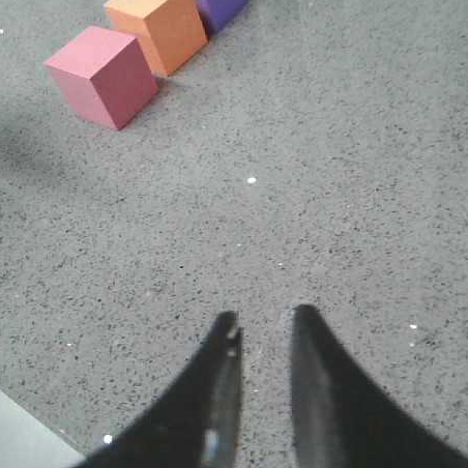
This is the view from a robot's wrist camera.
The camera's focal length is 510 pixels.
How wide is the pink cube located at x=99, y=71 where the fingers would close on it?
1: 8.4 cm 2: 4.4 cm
1
